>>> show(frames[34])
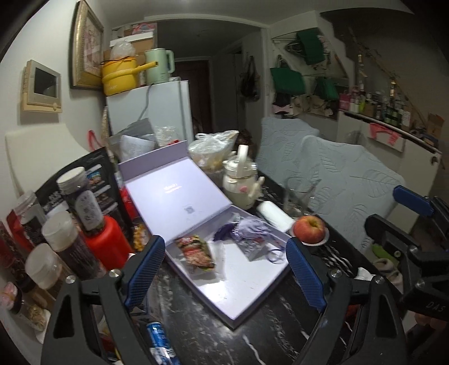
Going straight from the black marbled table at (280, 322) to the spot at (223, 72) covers 3.7 m.
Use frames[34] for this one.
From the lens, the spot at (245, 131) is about 2.6 m away.
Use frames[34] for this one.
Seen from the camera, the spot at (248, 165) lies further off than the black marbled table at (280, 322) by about 0.2 m.
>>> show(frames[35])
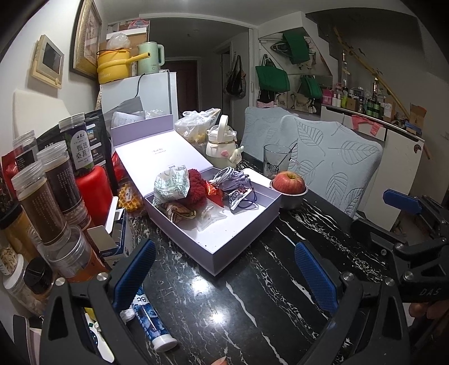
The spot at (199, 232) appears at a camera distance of 0.3 m.
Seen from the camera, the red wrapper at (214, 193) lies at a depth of 0.4 m.
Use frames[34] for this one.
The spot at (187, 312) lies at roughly 0.3 m from the camera.
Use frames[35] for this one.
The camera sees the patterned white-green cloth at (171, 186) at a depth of 0.3 m.
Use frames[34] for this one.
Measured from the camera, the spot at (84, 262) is 0.2 m away.
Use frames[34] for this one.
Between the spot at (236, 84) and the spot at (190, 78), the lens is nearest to the spot at (236, 84).
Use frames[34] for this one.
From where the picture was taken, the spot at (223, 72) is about 2.9 m away.
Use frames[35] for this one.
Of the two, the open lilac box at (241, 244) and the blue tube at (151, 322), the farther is the open lilac box.
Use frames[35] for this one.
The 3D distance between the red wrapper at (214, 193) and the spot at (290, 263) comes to 0.2 m.
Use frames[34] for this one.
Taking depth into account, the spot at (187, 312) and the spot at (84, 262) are 0.2 m apart.
